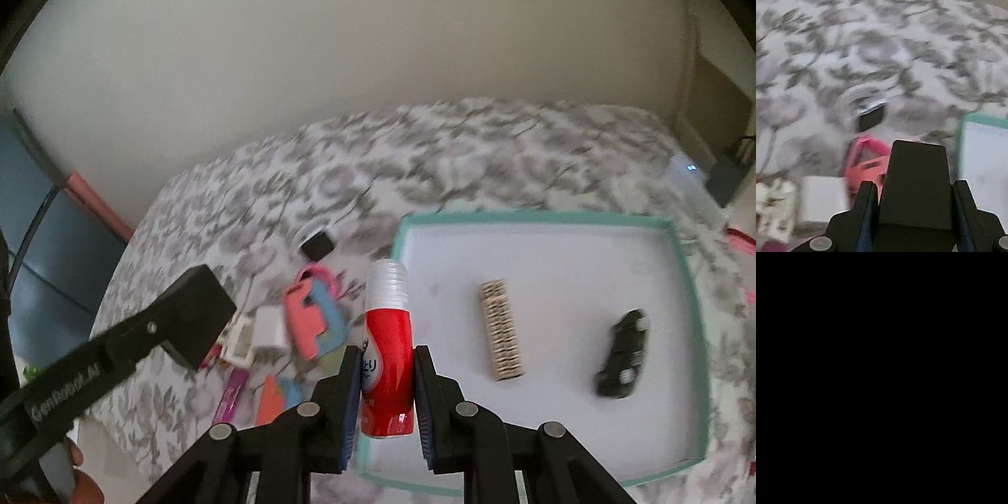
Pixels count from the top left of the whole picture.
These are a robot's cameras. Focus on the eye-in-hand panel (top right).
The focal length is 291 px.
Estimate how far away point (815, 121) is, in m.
0.298
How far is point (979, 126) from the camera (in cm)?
32.0
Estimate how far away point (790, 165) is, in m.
0.265
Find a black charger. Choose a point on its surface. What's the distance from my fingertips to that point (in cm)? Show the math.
Where the fingertips would meet: pixel (910, 190), depth ~ 13.1 cm
Black charger: pixel (912, 216), depth ~ 9.5 cm
Ahead = object depth - fingertip depth = 9.5 - 13.1 = -3.6 cm
Right of the fingertips ~ 0.1 cm
Down from the fingertips ~ 0.0 cm
Straight-line distance = sqrt(ahead**2 + right**2 + down**2) = sqrt((-3.6)**2 + 0.1**2 + 0.0**2) = 3.6 cm
